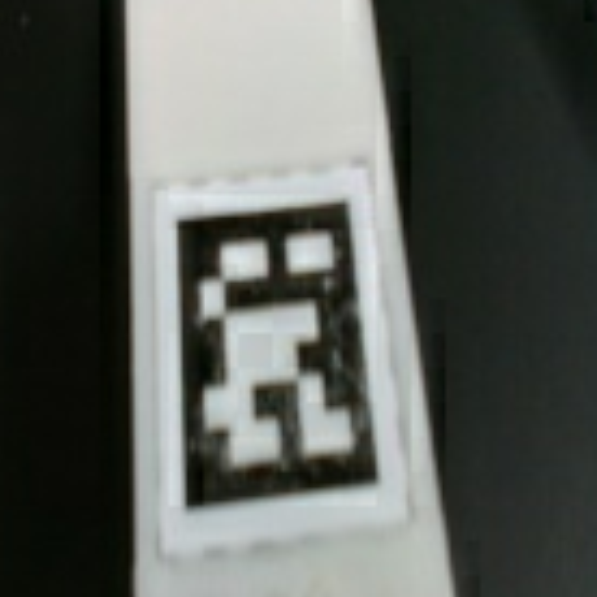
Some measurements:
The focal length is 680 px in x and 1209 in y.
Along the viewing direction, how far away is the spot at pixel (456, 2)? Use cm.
14.4 centimeters
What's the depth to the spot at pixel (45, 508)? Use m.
0.093 meters
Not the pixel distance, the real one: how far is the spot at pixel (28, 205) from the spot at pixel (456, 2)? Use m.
0.087 meters
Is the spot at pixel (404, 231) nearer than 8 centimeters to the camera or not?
Nope
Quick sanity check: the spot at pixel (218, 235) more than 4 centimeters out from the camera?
Yep
